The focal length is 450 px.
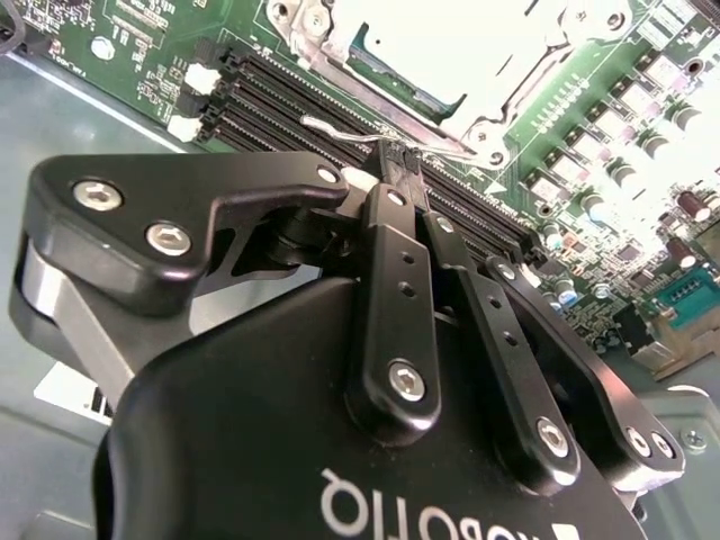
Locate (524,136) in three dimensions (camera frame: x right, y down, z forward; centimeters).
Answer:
(6.4, -5.0, 16.9)

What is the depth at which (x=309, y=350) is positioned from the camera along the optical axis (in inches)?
2.95

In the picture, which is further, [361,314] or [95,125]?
[95,125]

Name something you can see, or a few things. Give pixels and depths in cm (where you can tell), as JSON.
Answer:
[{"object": "thin wire lever", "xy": [338, 132]}, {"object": "cpu", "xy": [450, 45], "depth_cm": 14.6}]

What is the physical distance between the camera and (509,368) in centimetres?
8.5

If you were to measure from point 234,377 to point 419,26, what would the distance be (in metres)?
0.128

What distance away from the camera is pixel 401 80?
15.7 centimetres

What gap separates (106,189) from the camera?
2.96 inches

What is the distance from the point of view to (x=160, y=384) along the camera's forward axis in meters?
0.059

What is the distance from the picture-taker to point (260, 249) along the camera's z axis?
119mm

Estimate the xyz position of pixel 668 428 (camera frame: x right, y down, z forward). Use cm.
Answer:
(11.6, 6.0, 16.5)

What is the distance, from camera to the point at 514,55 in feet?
0.484

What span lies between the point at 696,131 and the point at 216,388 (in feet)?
0.590

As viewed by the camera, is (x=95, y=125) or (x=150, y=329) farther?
(x=95, y=125)

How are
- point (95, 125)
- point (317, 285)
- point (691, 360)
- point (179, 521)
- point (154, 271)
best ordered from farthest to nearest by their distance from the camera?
point (691, 360), point (95, 125), point (317, 285), point (154, 271), point (179, 521)

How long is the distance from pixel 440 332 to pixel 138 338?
5.9 cm

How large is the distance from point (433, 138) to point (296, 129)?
5.3 cm

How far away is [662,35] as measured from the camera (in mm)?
144
